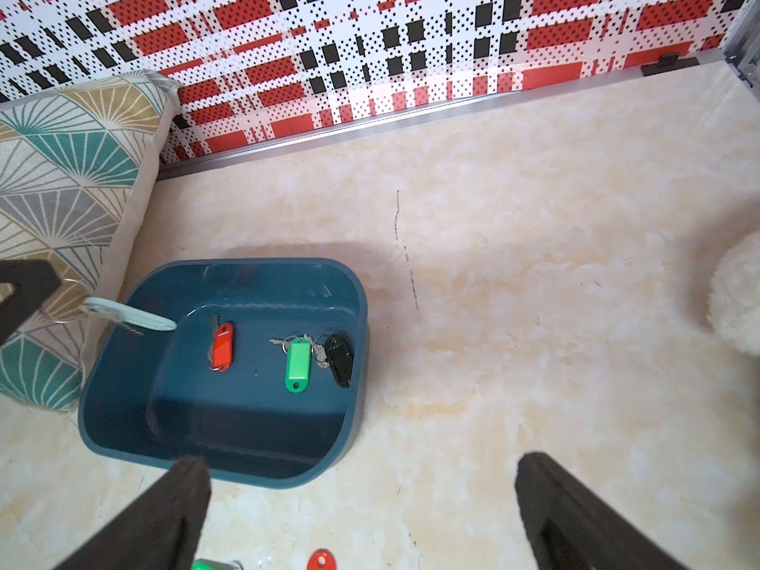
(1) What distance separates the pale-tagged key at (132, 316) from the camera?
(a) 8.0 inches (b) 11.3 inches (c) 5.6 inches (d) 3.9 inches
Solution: (b) 11.3 inches
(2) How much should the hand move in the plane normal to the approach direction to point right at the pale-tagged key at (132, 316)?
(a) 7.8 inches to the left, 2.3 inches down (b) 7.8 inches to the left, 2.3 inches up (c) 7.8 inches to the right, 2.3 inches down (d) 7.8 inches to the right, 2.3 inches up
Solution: (a) 7.8 inches to the left, 2.3 inches down
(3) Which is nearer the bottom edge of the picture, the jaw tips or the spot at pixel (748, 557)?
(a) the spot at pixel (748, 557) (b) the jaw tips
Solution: (a) the spot at pixel (748, 557)
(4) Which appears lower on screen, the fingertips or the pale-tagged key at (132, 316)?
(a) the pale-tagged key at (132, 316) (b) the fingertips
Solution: (b) the fingertips
